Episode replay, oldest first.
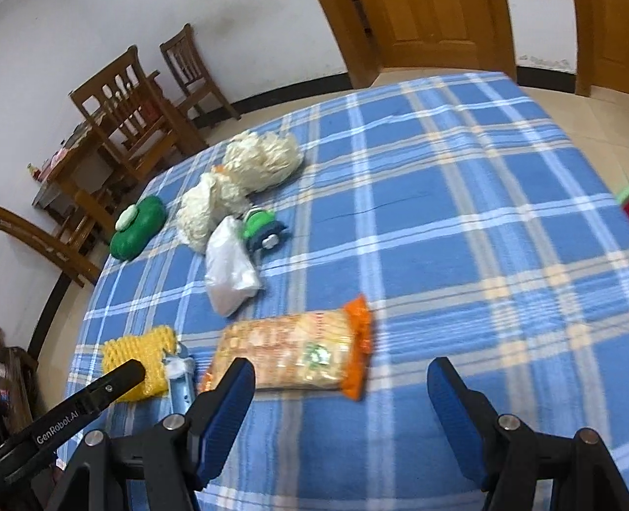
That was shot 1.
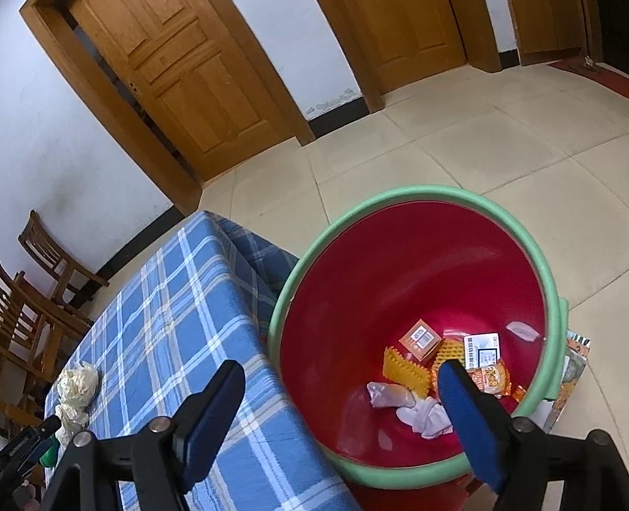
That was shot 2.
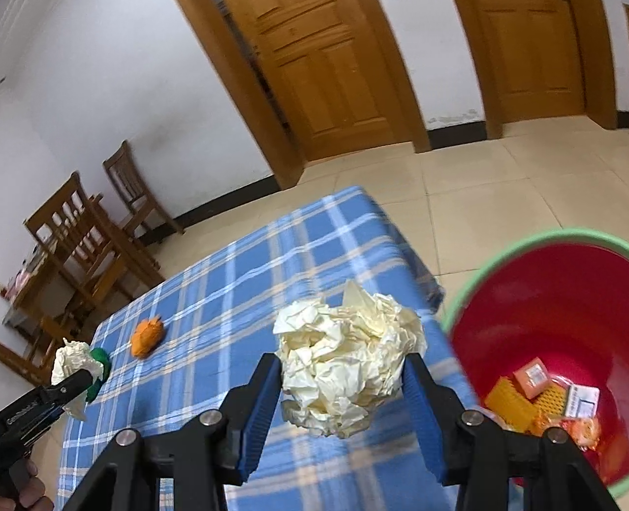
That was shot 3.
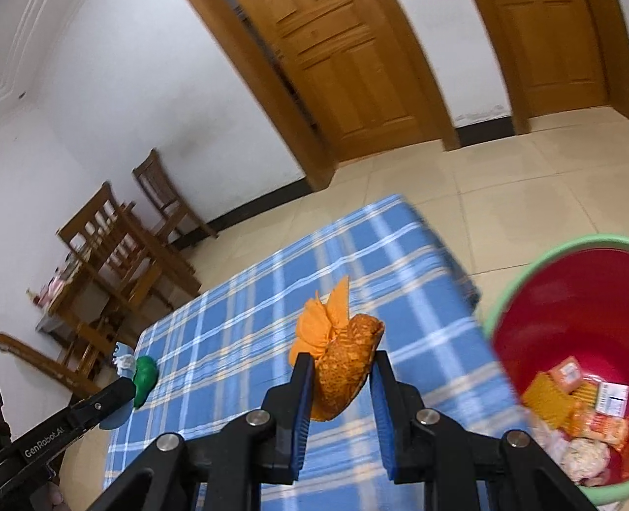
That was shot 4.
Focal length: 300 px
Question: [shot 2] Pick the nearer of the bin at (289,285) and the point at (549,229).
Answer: the bin at (289,285)

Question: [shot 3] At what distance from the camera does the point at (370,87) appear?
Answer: I'd estimate 64.0 inches.

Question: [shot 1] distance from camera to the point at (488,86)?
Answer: 10.2 inches or so.

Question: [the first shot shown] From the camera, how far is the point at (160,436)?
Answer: Close to 2.5 inches.

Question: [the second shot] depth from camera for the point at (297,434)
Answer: I'd estimate 6.3 inches.

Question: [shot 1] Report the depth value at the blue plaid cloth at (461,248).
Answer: The blue plaid cloth at (461,248) sits about 6.3 inches away.

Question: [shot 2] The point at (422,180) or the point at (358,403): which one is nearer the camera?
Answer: Should be the point at (358,403).

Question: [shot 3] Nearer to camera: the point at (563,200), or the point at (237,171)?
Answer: It looks like the point at (563,200) is nearer.

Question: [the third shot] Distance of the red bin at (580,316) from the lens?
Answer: About 9.7 inches.

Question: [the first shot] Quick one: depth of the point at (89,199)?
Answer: Estimated at 44.6 inches.

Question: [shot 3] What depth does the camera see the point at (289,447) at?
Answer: Approximately 7.0 inches.

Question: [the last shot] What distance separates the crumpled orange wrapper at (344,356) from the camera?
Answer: 4.2 inches.

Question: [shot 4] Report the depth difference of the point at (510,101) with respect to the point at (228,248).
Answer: Estimated -35.6 inches.

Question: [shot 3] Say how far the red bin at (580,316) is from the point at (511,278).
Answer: 4.9 inches or so.

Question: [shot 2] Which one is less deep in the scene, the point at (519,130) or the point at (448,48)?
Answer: The point at (519,130).

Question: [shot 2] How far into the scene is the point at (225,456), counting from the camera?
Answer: About 6.7 inches.

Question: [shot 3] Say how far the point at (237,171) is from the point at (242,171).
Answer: Somewhere around 1.5 inches.

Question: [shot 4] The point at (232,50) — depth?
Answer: I'd say 56.3 inches.

